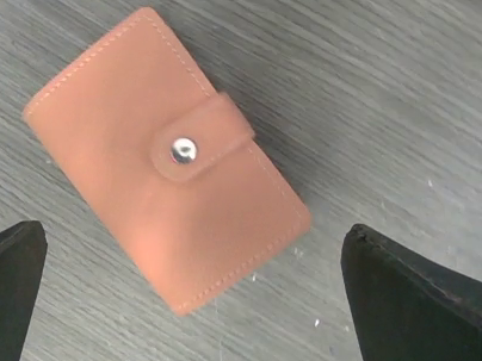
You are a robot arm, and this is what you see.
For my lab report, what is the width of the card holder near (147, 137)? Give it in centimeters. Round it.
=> 7
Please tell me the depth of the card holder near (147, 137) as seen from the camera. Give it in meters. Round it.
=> 0.19
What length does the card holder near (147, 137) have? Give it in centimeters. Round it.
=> 10
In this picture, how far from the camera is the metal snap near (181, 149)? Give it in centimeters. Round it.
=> 19
